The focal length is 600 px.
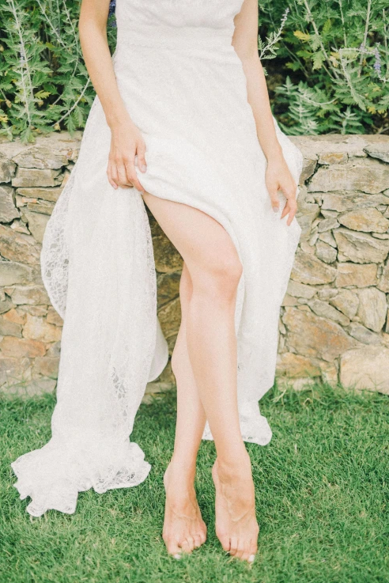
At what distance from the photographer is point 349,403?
2.55m

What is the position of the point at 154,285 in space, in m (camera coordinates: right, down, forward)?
(-0.14, -0.02, 2.09)

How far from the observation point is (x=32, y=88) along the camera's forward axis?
235 centimetres

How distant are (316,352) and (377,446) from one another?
0.49 metres

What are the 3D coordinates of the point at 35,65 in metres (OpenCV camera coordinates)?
(-0.62, -0.88, 2.34)

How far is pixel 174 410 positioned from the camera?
253 centimetres

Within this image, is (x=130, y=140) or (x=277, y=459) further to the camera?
(x=277, y=459)

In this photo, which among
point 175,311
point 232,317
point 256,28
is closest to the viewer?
point 232,317

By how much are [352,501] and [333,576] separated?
33 cm

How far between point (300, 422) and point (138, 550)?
35.5 inches

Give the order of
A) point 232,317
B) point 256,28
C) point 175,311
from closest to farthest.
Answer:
1. point 232,317
2. point 256,28
3. point 175,311

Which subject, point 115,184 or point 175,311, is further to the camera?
point 175,311

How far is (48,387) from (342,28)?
1.99 metres

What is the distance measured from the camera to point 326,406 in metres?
2.54

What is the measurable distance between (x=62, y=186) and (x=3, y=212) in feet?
0.85

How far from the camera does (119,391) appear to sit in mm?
2128

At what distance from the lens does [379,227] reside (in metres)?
2.42

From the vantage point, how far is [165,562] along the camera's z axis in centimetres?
177

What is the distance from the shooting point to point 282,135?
2.21 metres

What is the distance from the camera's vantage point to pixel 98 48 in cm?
180

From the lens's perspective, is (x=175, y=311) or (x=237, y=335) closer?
(x=237, y=335)

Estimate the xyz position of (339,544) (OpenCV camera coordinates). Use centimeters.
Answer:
(44, 76, 182)

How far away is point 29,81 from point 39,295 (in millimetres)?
845
